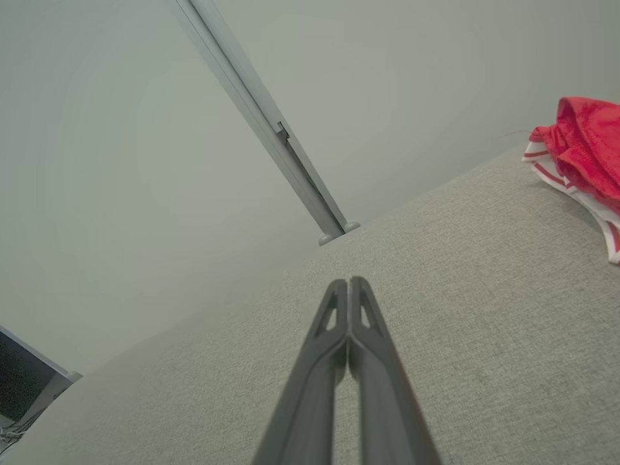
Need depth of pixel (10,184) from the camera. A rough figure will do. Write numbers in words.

thirty inches

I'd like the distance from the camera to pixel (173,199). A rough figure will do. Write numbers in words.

thirty inches

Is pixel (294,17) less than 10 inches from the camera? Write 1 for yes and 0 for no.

0

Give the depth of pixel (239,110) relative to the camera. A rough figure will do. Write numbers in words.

twenty-six inches

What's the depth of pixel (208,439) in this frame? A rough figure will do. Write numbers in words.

nine inches

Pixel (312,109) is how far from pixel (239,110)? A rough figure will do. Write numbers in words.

six inches

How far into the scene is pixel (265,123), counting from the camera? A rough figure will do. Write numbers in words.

twenty-six inches

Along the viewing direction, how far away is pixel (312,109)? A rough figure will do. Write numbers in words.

twenty-five inches

